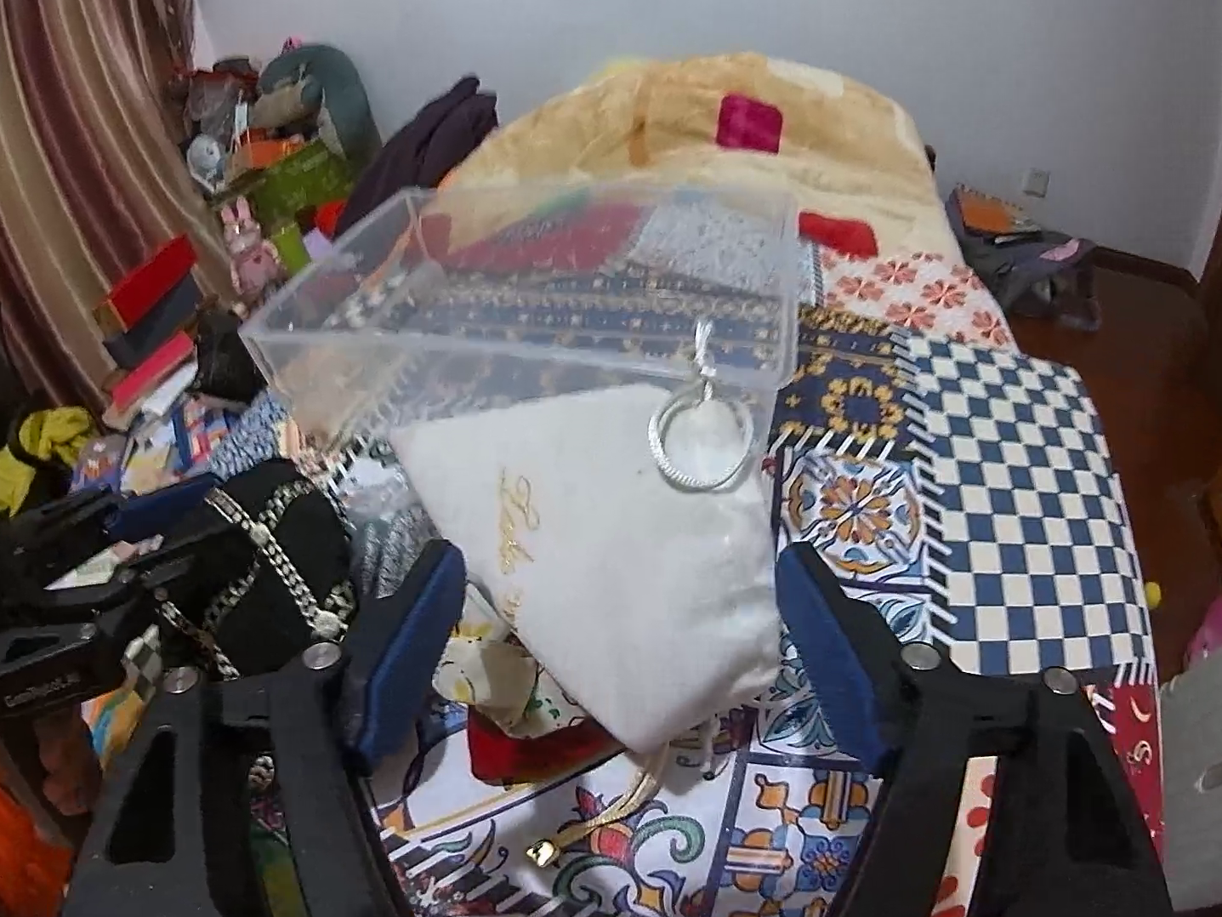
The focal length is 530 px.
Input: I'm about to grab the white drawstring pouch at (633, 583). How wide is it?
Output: ~7.6 cm
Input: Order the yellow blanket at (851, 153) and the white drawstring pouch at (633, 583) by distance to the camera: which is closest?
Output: the white drawstring pouch
